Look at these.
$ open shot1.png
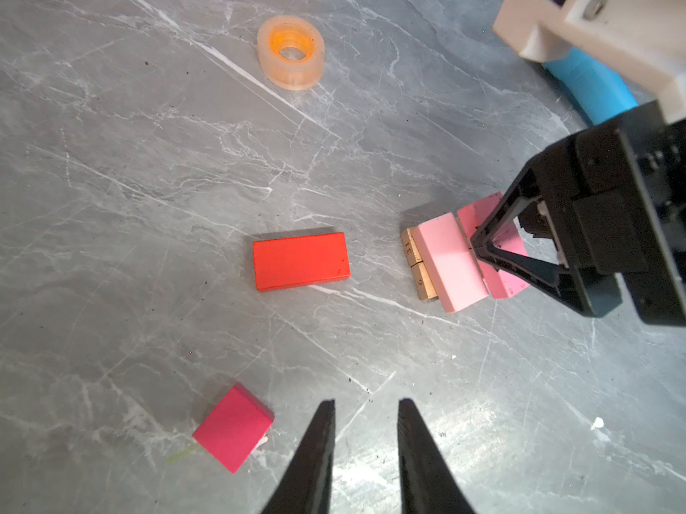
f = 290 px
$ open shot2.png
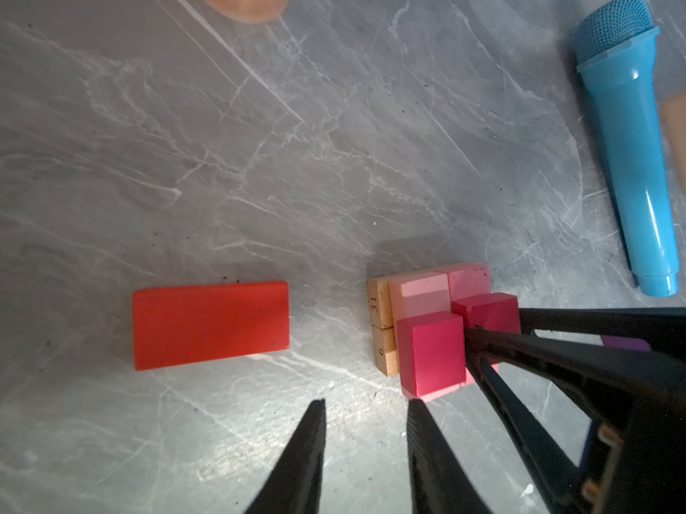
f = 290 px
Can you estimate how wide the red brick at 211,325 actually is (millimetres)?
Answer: 30
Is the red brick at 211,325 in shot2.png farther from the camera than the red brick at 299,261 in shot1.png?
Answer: No
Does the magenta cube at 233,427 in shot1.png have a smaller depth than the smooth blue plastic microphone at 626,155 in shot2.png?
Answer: Yes
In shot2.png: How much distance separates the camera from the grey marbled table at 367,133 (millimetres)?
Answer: 171
